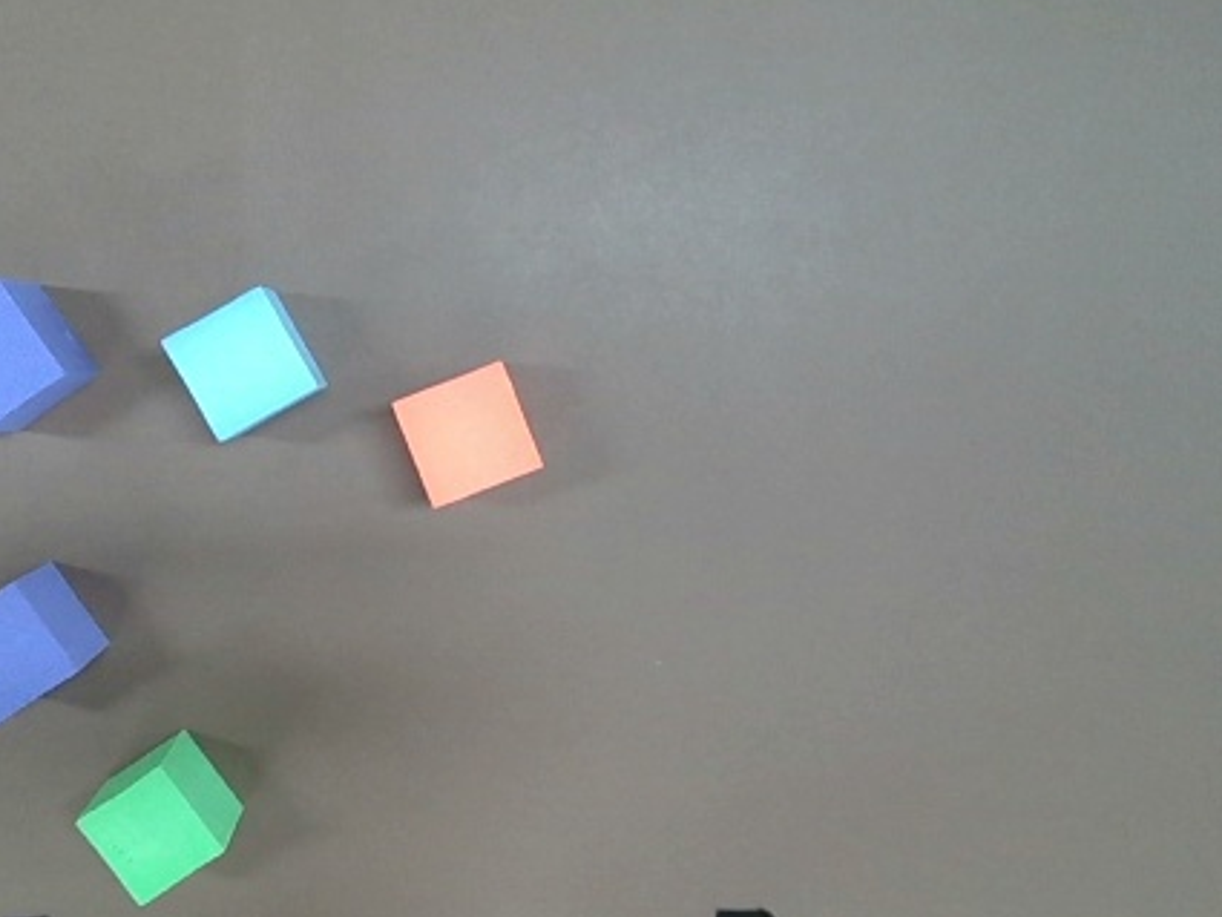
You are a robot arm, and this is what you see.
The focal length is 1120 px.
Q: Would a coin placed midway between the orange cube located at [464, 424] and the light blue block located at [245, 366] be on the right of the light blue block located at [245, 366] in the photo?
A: yes
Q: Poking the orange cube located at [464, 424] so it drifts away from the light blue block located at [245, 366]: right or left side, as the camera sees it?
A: left
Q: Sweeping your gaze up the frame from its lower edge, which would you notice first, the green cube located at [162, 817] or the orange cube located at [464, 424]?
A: the green cube
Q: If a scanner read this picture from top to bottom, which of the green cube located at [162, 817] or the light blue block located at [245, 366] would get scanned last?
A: the green cube
